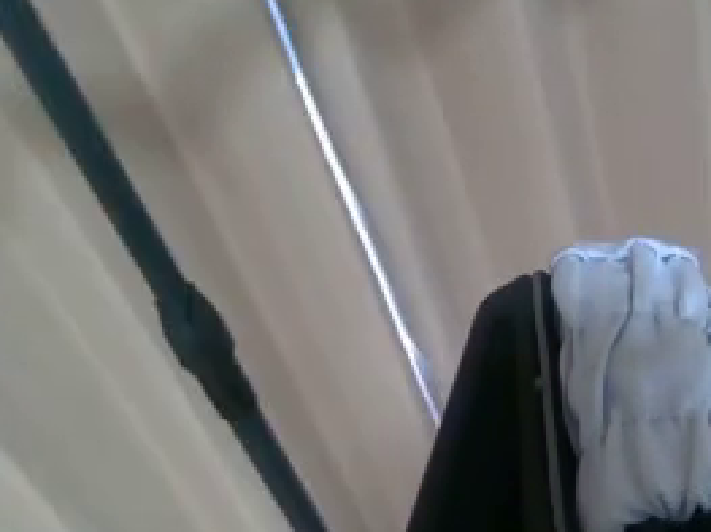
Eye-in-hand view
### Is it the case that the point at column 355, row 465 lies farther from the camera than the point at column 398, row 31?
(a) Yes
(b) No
a

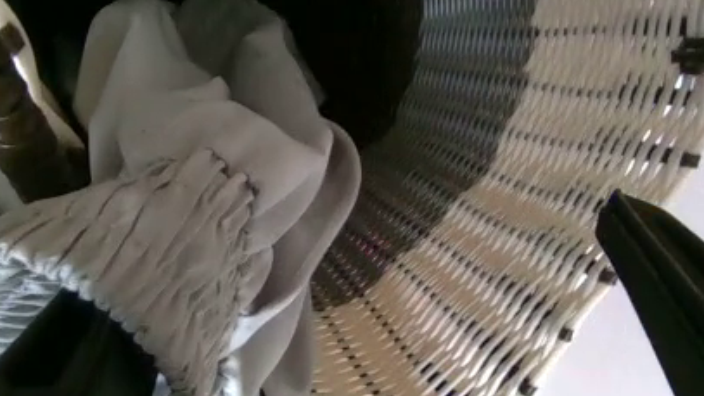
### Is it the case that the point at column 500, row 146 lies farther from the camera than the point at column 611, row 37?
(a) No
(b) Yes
b

